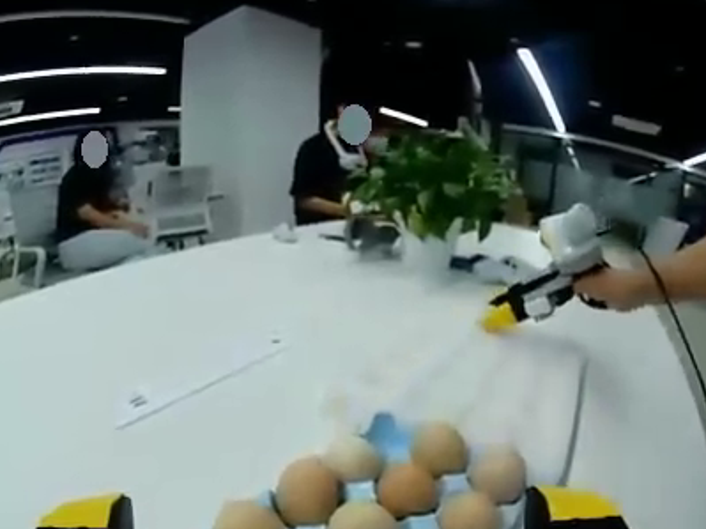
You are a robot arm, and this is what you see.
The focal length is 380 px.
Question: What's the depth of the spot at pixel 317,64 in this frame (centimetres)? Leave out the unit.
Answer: 356.4

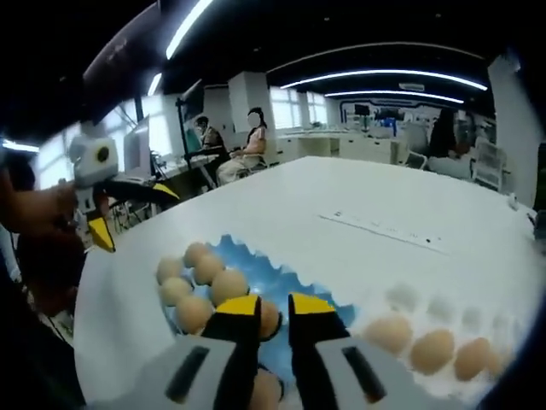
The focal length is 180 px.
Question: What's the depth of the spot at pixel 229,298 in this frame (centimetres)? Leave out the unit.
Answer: 15.8

